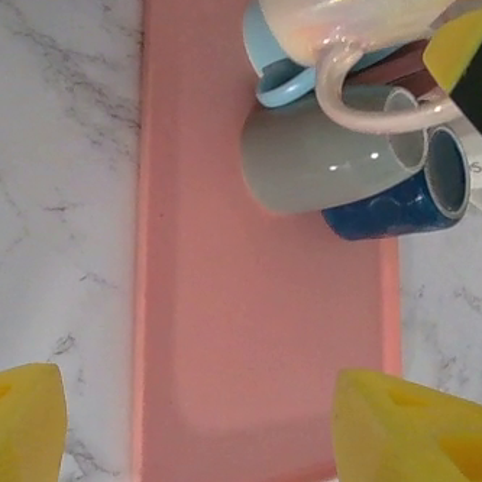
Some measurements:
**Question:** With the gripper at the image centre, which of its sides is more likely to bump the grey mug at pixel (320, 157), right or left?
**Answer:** right

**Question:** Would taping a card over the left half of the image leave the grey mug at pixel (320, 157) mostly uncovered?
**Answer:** yes

